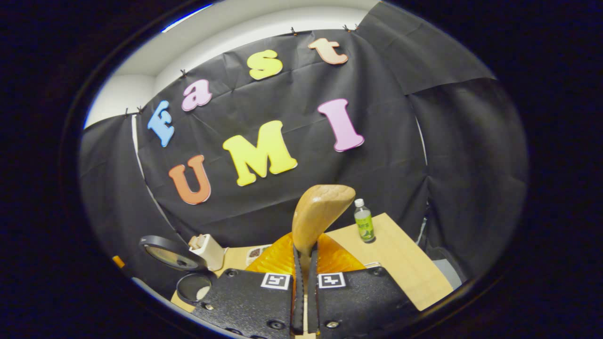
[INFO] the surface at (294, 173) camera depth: 79.6cm.
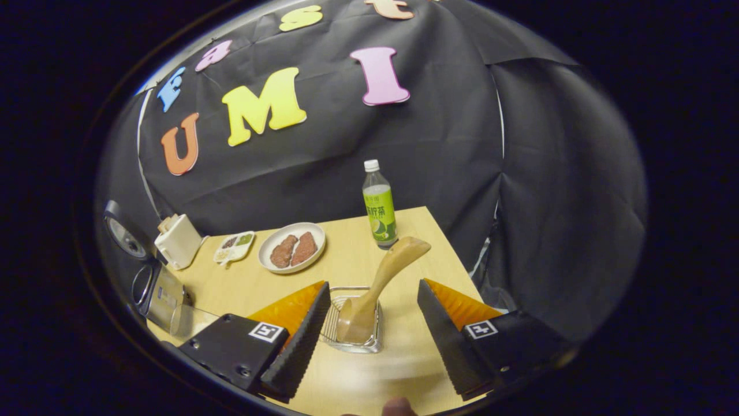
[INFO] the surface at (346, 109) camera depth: 54.8cm.
